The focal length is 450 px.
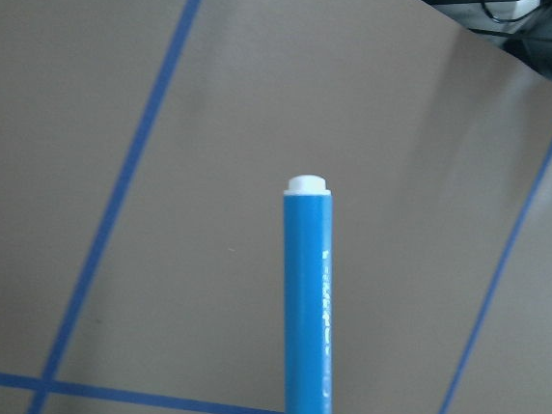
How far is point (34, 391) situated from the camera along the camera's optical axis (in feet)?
1.083

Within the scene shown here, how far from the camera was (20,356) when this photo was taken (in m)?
0.323

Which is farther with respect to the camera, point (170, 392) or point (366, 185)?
point (366, 185)

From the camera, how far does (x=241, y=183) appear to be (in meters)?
0.367

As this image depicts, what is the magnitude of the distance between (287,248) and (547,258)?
48.7 cm

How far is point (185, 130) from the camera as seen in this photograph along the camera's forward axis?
1.130 ft

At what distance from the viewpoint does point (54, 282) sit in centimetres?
32.5

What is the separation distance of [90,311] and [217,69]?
210 mm

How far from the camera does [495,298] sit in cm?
49.3

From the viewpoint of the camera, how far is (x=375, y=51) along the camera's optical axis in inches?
15.55

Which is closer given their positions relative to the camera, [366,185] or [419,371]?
[366,185]

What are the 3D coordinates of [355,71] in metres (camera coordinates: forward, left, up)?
(0.391, -0.069, 0.118)

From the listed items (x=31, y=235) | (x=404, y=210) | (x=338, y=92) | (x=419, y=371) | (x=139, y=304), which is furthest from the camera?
(x=419, y=371)

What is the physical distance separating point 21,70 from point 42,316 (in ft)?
0.574

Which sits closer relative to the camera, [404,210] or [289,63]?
[289,63]

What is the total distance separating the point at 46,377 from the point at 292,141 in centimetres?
26.8

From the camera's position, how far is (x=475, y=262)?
0.474 metres

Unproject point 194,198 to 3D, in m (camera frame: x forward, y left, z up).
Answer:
(0.355, 0.065, 0.007)

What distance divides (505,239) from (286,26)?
32.5 centimetres

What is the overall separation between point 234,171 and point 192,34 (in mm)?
109

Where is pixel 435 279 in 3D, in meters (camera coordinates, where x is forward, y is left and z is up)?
(0.458, -0.163, -0.074)

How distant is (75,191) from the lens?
321mm

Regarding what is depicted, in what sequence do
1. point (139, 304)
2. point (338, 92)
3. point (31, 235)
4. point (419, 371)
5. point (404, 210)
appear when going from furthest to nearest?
1. point (419, 371)
2. point (404, 210)
3. point (338, 92)
4. point (139, 304)
5. point (31, 235)
